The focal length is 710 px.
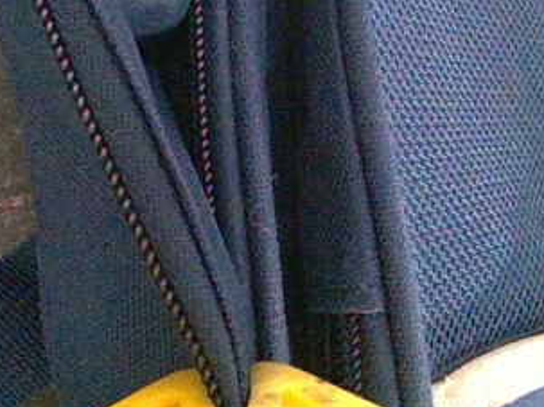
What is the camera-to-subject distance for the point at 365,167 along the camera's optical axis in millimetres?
106

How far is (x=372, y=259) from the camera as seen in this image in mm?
104

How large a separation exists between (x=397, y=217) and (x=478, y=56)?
0.049 metres

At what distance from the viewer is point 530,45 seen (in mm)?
153

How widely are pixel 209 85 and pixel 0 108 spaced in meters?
0.087

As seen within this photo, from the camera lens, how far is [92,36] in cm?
8.7

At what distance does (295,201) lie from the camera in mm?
111

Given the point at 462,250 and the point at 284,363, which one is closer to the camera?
the point at 284,363

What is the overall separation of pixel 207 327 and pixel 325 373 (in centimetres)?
2.9

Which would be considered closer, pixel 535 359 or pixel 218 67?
pixel 218 67

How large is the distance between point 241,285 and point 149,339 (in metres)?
0.017

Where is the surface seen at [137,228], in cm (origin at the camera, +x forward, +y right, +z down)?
(8.7, -1.7, 0.3)

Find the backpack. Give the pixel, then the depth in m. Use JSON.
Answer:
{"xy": [498, 70], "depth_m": 0.142}

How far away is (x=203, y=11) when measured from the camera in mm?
99

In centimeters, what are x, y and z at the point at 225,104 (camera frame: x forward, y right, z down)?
(9.8, -0.7, -1.4)

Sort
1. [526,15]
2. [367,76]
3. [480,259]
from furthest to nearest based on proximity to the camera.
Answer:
[526,15] > [480,259] > [367,76]

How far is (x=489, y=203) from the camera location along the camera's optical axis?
13.5 centimetres

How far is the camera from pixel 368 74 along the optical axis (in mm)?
108
